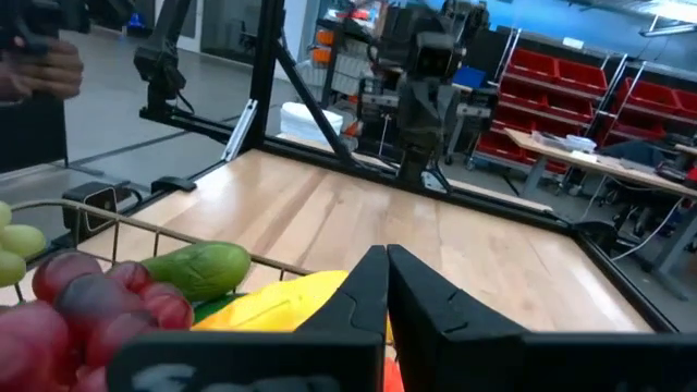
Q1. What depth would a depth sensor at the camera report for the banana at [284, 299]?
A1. 0.15 meters.

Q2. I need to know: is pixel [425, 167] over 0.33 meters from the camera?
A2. Yes.

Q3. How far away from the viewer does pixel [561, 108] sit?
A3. 3.89 meters.

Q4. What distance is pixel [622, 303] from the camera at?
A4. 0.53 meters.

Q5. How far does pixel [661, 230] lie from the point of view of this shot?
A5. 2.82 meters.

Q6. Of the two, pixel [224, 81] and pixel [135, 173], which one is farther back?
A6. Pixel [224, 81].

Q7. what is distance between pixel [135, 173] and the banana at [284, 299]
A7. 2.57 meters.

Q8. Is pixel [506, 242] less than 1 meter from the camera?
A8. Yes.

